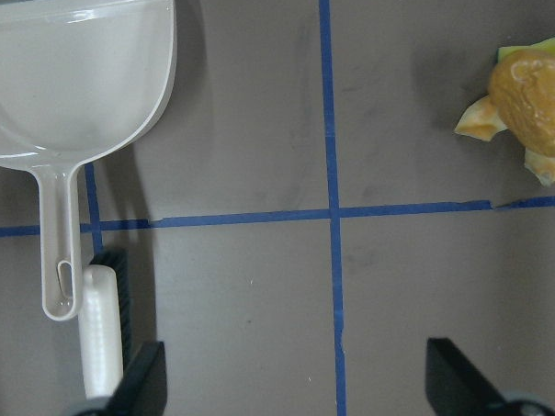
(1) sideways + vertical offset from gripper axis to the dustpan
I need it in meters.
Solution: left 0.204 m / up 0.147 m
(2) Would you say the brush is less than 0.1 m from the gripper's fingertips?
Solution: no
(3) How far must the end effector move forward until its tips are level with the dustpan in meters?
Solution: 0.271 m
(4) Please report the distance between the fingertips and the trash. I need it in meters.
Solution: 0.294 m
